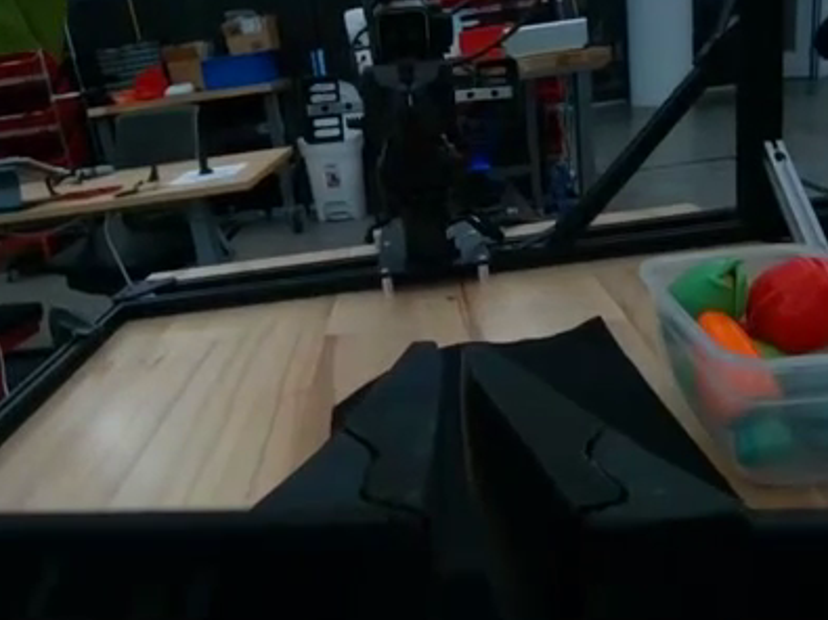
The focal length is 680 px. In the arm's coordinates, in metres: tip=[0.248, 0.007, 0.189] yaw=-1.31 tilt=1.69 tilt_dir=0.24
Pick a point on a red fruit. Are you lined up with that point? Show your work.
Red fruit: pixel (803, 298)
Where the gripper would land if lowered vertically: below the picture
Gap right in the picture ≈ 0.228 m
Gap up in the picture ≈ 0.287 m
Picture right, in the arm's axes = (cos(yaw), sin(yaw)) = (cos(-1.31), sin(-1.31)) = (0.258, -0.966)
Picture up, in the arm's axes = (-sin(yaw), cos(yaw)) = (0.966, 0.258)
Move = gap right * picture right + gap up * picture up = 0.228 * (0.258, -0.966) + 0.287 * (0.966, 0.258) = (0.336, -0.146) m
Goal = tip + move = (0.248, 0.007) + (0.336, -0.146) = (0.584, -0.139) m
Distance to move = sqrt(0.336^2 + (-0.146)^2) = 0.366 m
Lined up (within 0.02 m)? 0.366 >= 0.02, so no
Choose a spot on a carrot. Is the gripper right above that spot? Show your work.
Carrot: pixel (734, 386)
Where the gripper would land if lowered vertically: below the picture
Gap right in the picture ≈ 0.157 m
Gap up in the picture ≈ 0.228 m
Picture right, in the arm's axes = (cos(yaw), sin(yaw)) = (cos(-1.31), sin(-1.31)) = (0.258, -0.966)
Picture up, in the arm's axes = (-sin(yaw), cos(yaw)) = (0.966, 0.258)
Move = gap right * picture right + gap up * picture up = 0.157 * (0.258, -0.966) + 0.228 * (0.966, 0.258) = (0.261, -0.093) m
Goal = tip + move = (0.248, 0.007) + (0.261, -0.093) = (0.509, -0.086) m
Distance to move = sqrt(0.261^2 + (-0.093)^2) = 0.277 m
Lined up (within 0.02 m)? 0.277 >= 0.02, so no
